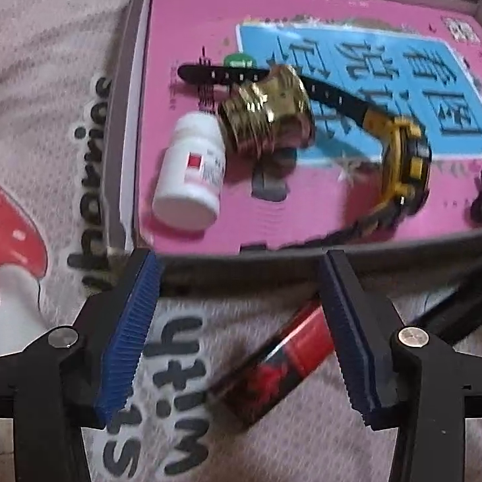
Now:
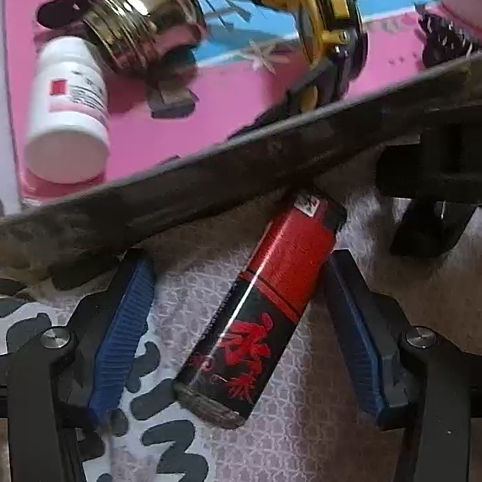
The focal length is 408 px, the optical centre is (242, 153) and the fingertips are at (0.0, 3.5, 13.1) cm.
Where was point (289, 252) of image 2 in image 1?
[316, 328]
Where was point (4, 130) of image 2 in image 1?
[132, 162]
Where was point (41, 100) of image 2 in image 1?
[178, 166]
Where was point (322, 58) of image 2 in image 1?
[389, 202]
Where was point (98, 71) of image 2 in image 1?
[223, 150]
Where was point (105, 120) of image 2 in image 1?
[220, 195]
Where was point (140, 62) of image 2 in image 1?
[256, 152]
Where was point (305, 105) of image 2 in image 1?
[366, 230]
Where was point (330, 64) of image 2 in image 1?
[393, 207]
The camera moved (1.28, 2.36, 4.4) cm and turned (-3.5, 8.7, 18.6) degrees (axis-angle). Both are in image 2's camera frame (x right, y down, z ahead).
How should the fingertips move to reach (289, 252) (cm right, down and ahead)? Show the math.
Match in image 1: (316, 328)
Lens distortion: too large to triangulate
Depth: about 12.1 cm
Right of the camera = (x - centre x) * depth / focal length = (289 - 242) * 12.1 / 408 = 1.4 cm
Down from the camera = (y - centre y) * depth / focal length = (252 - 153) * 12.1 / 408 = 2.9 cm
From the fingertips = (right, down, depth) - fingertips = (1.4, 2.9, 12.1) - (0.0, 3.5, 13.1) = (1.4, -0.6, -1.0) cm
Between the fingers? yes
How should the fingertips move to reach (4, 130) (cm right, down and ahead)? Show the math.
Match in image 1: (132, 162)
Lens distortion: too large to triangulate
Depth: about 13.3 cm
Right of the camera: about -8.9 cm
Down from the camera: about -0.9 cm
From the fingertips = (right, down, depth) - fingertips = (-8.9, -0.9, 13.3) - (0.0, 3.5, 13.1) = (-8.9, -4.4, 0.2) cm
Between the fingers? no
